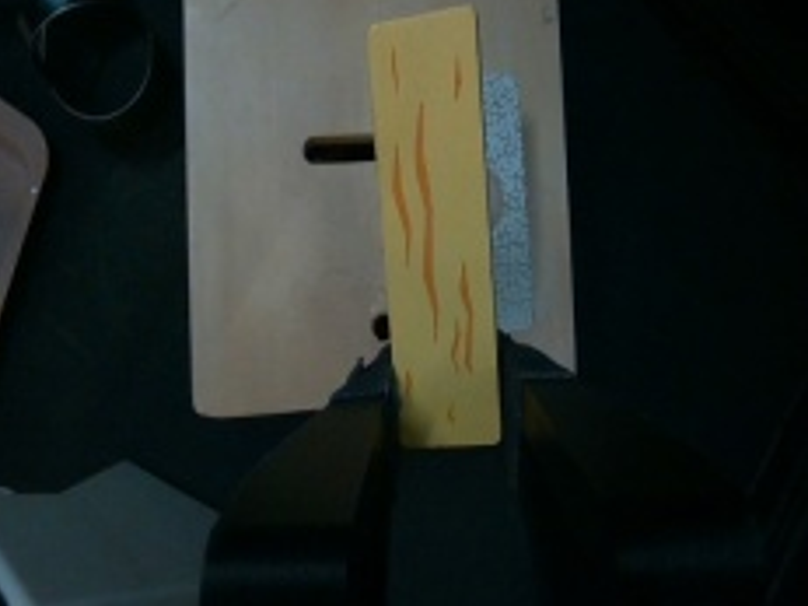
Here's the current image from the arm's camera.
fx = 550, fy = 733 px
Which one is less deep in the scene, the egg block at (438,208) or the wooden board at (281,68)? Answer in JSON.

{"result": "egg block"}

is the egg block at (438,208) thinner than 0.05 m across
Answer in JSON.

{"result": true}

